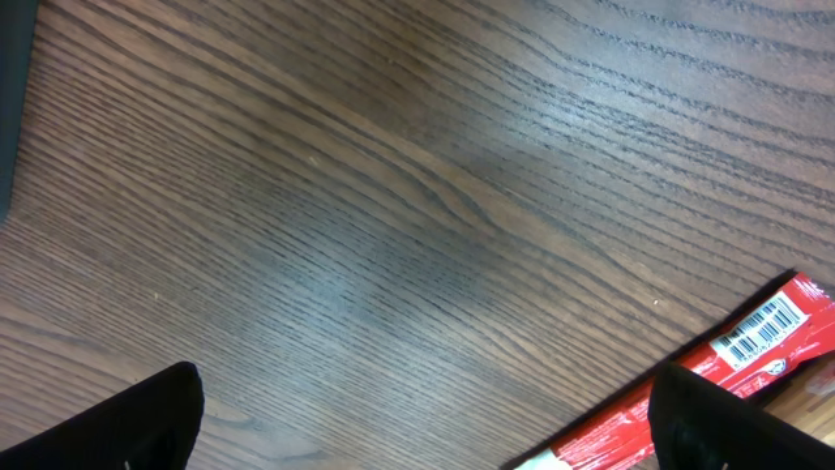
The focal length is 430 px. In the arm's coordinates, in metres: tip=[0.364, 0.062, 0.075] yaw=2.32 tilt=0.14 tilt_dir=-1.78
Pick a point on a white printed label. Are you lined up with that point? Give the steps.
White printed label: at (773, 321)
Spot straight below the gripper: (433, 251)
Gap right in the image ≈ 0.134 m
Gap up in the image ≈ -0.022 m
Image right, in the arm's axes = (cos(yaw), sin(yaw)) = (cos(2.32), sin(2.32)) = (-0.681, 0.732)
Image up, in the arm's axes = (-sin(yaw), cos(yaw)) = (-0.732, -0.681)
Move = gap right × image right + gap up × image up = 0.134 × (-0.681, 0.732) + (-0.022) × (-0.732, -0.681) = (-0.075, 0.113) m
New position = tip + move = (0.364, 0.062) + (-0.075, 0.113) = (0.289, 0.175) m
Distance to move = √((-0.075)² + 0.113²) = 0.136 m
Lined up (within 0.02 m)? 0.136 ≥ 0.02, so no
